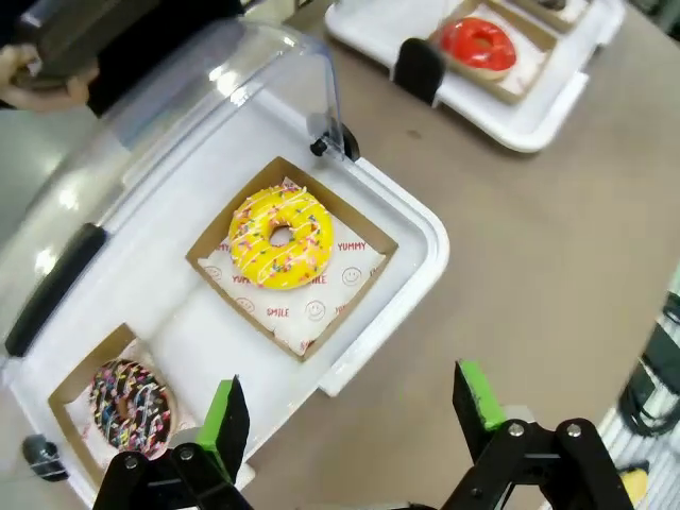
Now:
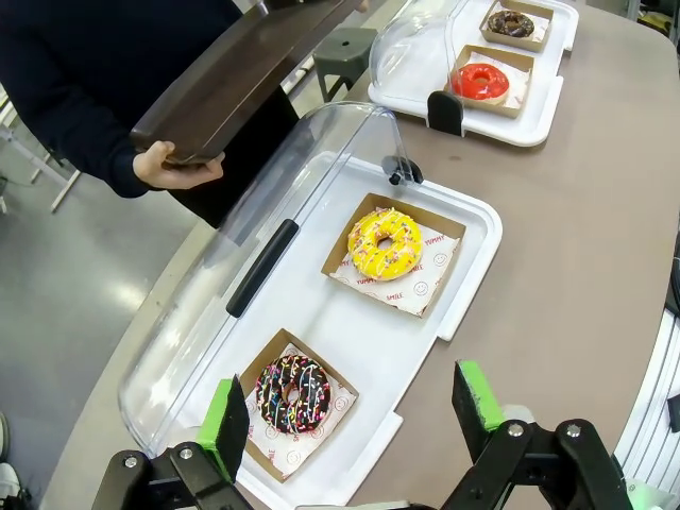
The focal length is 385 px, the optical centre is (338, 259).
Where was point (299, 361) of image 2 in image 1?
[136, 375]
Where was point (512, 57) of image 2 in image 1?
[530, 28]
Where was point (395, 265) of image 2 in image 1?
[285, 275]
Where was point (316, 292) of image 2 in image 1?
[176, 280]
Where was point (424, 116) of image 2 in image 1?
[389, 65]
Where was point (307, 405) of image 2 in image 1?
[142, 431]
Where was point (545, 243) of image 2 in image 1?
[500, 291]
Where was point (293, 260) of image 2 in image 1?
[163, 224]
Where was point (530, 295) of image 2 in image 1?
[459, 357]
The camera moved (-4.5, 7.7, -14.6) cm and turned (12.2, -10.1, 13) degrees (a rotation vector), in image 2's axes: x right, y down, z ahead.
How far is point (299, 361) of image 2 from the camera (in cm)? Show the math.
In image 1: (136, 375)
Lens distortion: too large to triangulate
Estimated depth: about 43.0 cm
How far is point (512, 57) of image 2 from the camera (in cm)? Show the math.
In image 1: (530, 28)
Lens distortion: too large to triangulate
Estimated depth: about 55.6 cm
